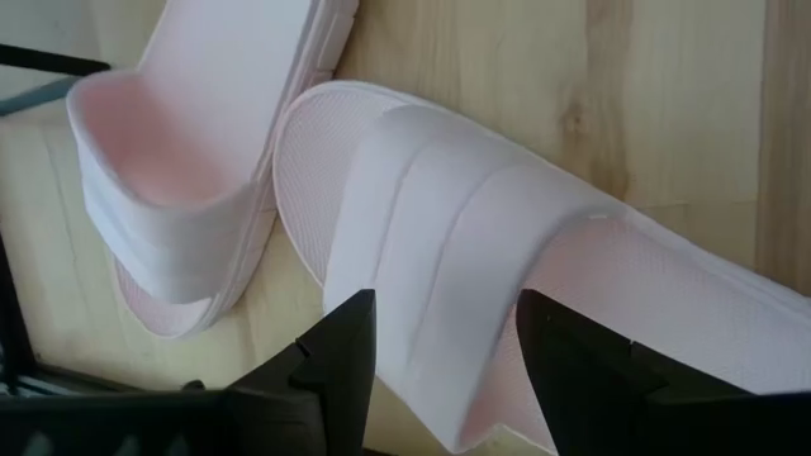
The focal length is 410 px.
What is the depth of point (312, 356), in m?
0.069
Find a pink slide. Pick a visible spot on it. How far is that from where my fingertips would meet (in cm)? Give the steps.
Where the fingertips would meet: pixel (447, 304), depth ≈ 11.0 cm
Pink slide: pixel (172, 119), depth ≈ 18.8 cm
Forward = object depth - fingertip depth = 18.8 - 11.0 = 7.8 cm
Right of the fingertips ≈ -11.9 cm
Down from the fingertips ≈ -7.1 cm
Total distance = √(forward² + right² + down²) = √(7.8² + (-11.9)² + (-7.1)²) = 15.9 cm
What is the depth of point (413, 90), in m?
0.159
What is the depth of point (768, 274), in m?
0.118
